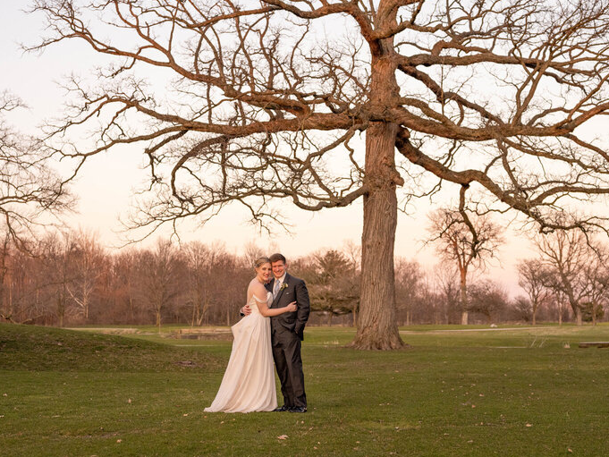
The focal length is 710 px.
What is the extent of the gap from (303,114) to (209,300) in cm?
4345

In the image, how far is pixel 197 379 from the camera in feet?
52.8

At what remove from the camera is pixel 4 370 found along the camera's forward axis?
16281 mm

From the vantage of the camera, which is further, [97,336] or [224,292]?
[224,292]

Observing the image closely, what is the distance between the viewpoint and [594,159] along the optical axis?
23759mm

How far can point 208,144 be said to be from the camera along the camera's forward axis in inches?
932

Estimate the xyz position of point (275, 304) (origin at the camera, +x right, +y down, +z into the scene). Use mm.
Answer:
(-440, 1166, 10804)

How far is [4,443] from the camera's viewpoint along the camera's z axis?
805 centimetres

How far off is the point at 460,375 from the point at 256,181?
988 cm

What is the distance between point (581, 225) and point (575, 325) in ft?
98.7

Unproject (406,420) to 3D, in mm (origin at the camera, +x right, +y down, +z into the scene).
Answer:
(1424, 2688, 9900)

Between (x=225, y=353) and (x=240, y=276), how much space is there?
52.4 metres

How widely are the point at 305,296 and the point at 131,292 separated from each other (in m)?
63.0

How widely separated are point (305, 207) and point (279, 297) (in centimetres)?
1242

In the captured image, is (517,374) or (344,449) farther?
(517,374)

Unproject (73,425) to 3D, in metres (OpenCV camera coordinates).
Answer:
(-3.06, 2.61, 9.27)

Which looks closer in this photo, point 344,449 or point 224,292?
point 344,449

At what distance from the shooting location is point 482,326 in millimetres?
52940

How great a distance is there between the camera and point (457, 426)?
950cm

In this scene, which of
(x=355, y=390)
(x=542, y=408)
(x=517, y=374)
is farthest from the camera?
(x=517, y=374)

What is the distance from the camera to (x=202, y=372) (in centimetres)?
1798

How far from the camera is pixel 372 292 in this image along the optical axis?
929 inches

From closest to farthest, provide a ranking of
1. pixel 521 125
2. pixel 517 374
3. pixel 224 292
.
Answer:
pixel 517 374 → pixel 521 125 → pixel 224 292
